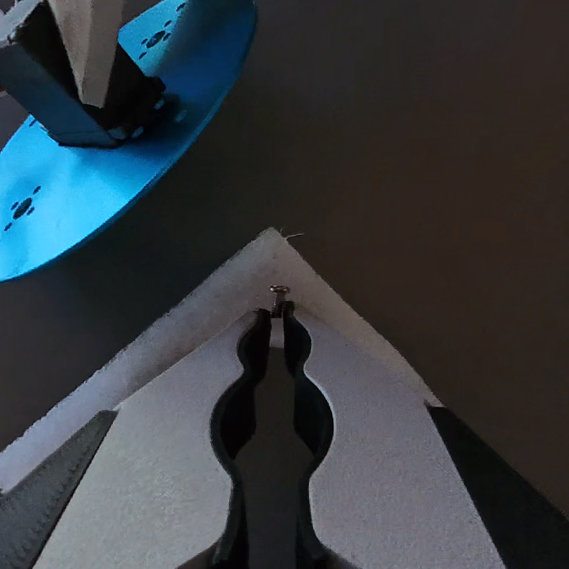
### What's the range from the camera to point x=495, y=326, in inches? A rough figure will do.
6 inches

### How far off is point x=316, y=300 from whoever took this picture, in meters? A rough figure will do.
0.17 meters

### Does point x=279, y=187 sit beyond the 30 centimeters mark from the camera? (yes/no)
No

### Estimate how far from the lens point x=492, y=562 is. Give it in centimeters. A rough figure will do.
6 centimeters

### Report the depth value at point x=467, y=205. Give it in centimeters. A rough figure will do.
17 centimeters

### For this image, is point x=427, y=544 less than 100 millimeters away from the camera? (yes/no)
Yes

